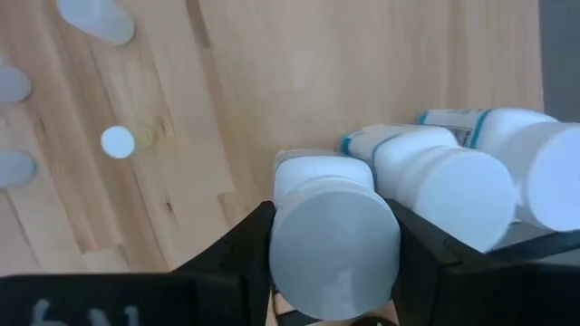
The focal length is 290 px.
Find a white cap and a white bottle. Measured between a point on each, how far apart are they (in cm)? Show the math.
White cap: pixel (118, 139), depth ≈ 23.9 cm
White bottle: pixel (335, 243), depth ≈ 8.3 cm
Offset across the image ≈ 16.1 cm
Depth offset = 23.9 − 8.3 = 15.6 cm
Distance = √(offset across the image² + depth offset²) = √(16.1² + 15.6²) = 22.4 cm
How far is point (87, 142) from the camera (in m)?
0.293
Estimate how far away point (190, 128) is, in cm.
30.3
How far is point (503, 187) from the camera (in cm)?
11.0
